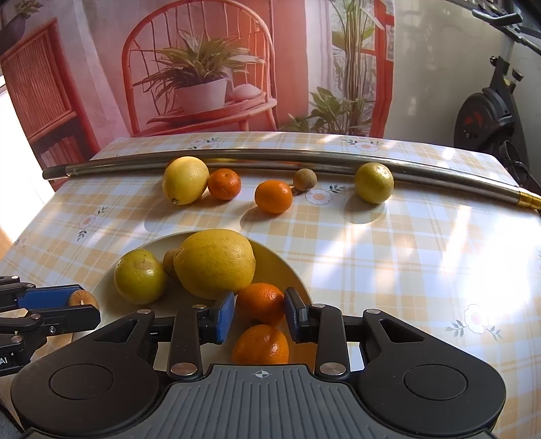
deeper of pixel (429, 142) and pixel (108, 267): pixel (429, 142)
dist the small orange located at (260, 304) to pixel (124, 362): 9.7 centimeters
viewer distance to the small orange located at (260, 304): 14.3 centimeters
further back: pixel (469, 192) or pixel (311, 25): pixel (311, 25)
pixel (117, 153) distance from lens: 46.3 centimeters
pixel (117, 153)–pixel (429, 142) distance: 149.5 centimeters
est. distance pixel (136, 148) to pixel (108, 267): 31.7 centimeters
